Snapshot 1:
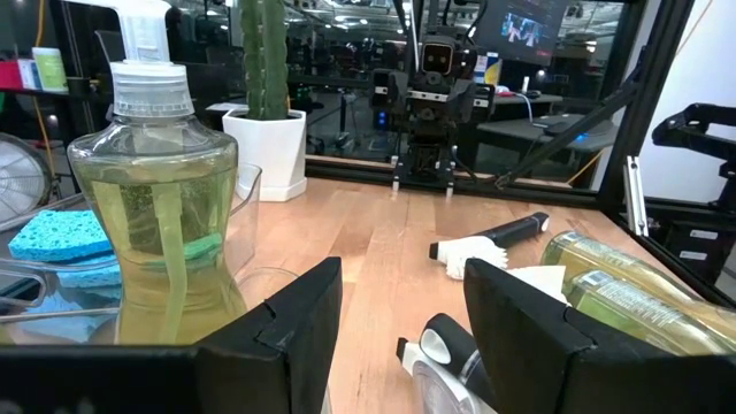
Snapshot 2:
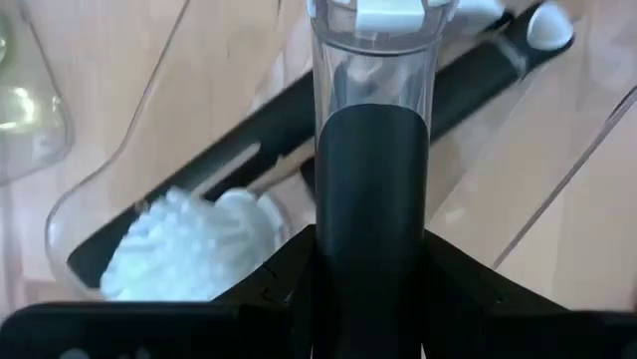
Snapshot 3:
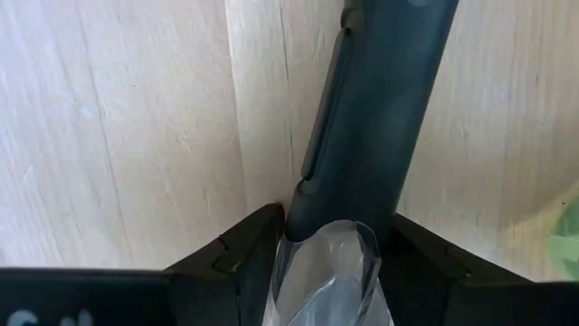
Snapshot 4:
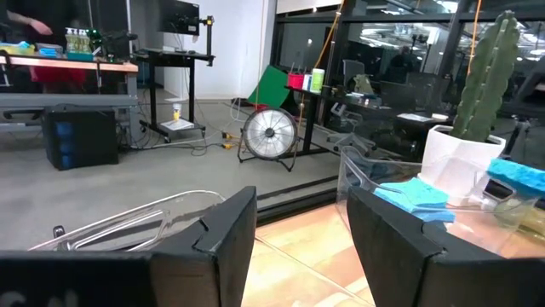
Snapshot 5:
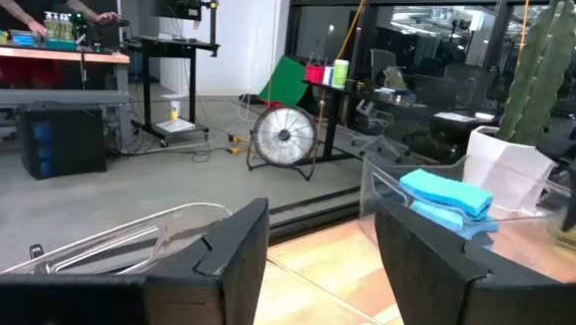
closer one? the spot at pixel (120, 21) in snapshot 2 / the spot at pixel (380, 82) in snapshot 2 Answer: The spot at pixel (380, 82) in snapshot 2.
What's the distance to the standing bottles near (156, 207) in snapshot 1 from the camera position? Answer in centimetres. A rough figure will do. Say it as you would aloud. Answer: Fourteen centimetres.
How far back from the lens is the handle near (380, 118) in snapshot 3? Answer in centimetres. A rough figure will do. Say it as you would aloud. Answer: Seven centimetres.
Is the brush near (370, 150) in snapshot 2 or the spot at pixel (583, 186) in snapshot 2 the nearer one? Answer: The brush near (370, 150) in snapshot 2.
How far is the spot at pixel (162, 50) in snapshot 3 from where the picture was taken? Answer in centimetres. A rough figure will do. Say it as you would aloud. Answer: Nine centimetres.
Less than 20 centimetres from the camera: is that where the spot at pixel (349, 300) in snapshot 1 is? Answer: No.
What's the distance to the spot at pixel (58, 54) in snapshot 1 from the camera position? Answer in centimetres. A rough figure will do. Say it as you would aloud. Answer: Two hundred forty-two centimetres.
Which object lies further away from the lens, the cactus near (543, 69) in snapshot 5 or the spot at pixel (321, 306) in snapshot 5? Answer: The cactus near (543, 69) in snapshot 5.
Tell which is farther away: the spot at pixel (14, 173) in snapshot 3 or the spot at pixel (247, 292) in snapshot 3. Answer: The spot at pixel (14, 173) in snapshot 3.
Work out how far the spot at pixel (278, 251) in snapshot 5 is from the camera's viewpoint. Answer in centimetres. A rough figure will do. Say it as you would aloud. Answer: Forty centimetres.
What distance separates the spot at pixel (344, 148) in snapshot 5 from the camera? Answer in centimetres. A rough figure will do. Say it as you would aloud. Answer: Three hundred fifteen centimetres.
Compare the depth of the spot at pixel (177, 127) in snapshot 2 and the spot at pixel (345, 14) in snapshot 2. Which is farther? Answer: The spot at pixel (177, 127) in snapshot 2.
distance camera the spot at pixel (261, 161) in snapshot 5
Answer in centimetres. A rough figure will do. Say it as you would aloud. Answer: Two hundred seventy-one centimetres.
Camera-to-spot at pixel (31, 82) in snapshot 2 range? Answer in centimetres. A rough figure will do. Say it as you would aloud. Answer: Twenty-six centimetres.
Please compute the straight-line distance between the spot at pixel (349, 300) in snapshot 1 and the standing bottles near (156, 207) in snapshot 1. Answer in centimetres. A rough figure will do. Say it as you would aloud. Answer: Thirty centimetres.
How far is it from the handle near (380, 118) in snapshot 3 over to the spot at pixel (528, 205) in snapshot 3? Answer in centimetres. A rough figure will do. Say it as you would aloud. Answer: Seven centimetres.
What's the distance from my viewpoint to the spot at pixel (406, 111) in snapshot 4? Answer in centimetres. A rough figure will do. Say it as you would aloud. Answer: Two hundred twenty-six centimetres.
